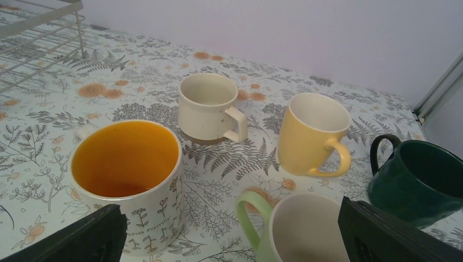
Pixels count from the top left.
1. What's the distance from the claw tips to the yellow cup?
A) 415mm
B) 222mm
B
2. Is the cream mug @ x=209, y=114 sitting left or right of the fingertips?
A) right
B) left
B
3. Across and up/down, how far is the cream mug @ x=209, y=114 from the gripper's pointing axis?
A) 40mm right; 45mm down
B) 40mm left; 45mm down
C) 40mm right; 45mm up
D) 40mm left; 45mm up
B
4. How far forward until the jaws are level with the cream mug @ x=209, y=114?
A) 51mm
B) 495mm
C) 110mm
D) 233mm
D
